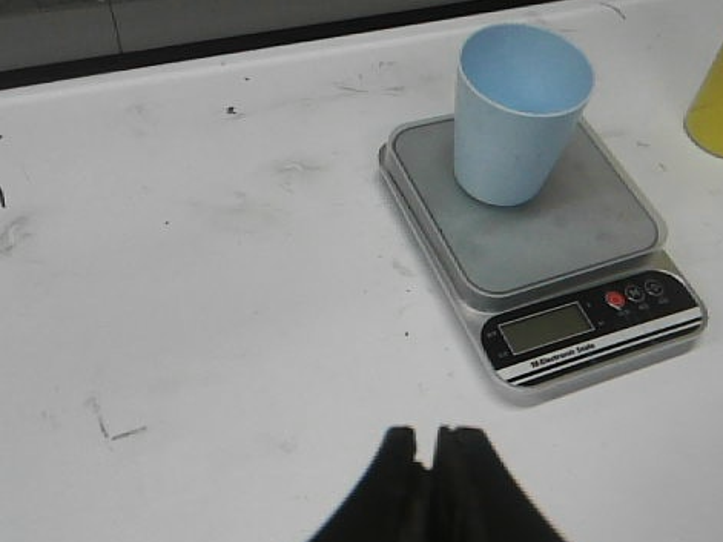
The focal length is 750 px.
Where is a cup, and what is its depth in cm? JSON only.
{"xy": [525, 82], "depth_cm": 44.6}
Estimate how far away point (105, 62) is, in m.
0.538
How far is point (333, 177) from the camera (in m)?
0.507
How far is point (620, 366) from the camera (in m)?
0.444
